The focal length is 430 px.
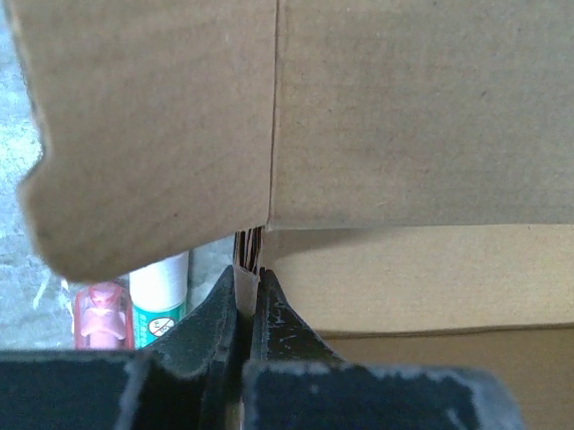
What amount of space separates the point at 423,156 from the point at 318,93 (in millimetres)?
28

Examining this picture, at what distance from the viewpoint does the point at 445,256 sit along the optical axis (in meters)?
0.168

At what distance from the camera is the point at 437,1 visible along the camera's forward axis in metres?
0.085

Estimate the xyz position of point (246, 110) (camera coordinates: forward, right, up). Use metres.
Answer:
(0.087, -0.008, 0.021)

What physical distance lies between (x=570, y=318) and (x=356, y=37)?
18.0 cm

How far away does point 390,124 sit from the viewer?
9.5 centimetres

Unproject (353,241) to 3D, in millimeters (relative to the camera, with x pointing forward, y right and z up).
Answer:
(159, 24, -10)

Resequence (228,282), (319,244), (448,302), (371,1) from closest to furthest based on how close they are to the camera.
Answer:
(371,1) < (228,282) < (319,244) < (448,302)

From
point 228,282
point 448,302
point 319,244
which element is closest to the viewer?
point 228,282

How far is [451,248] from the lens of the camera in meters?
0.166

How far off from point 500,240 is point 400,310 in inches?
1.89

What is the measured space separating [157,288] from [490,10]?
12.0 cm

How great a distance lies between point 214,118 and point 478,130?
5.8 cm

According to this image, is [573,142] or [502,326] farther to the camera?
[502,326]

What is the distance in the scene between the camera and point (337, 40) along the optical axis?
0.283 feet

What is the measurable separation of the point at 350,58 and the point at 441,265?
4.24 inches

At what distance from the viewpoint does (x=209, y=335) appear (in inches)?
3.38

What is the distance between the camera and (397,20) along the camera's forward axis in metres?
0.085

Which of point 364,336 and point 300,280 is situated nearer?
point 300,280

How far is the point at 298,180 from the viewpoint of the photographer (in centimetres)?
10.0

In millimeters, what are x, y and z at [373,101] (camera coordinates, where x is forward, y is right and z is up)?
(92, 18, 24)

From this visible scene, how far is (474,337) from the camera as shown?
0.639ft

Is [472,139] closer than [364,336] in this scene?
Yes
